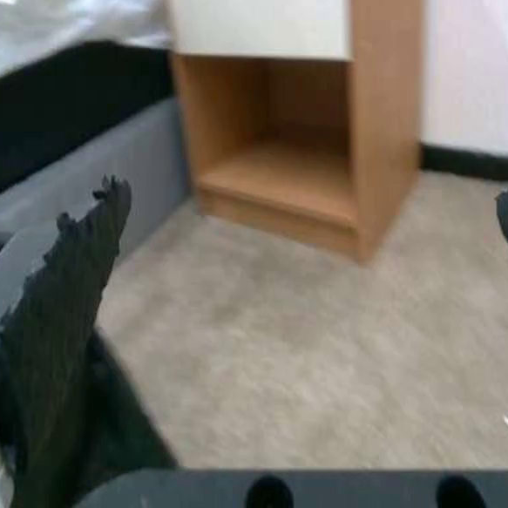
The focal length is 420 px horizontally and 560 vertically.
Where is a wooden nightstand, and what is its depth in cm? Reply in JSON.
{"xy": [292, 80], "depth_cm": 107.7}
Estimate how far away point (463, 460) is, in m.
0.467
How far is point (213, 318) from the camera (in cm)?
69.1
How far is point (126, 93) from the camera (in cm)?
86.4
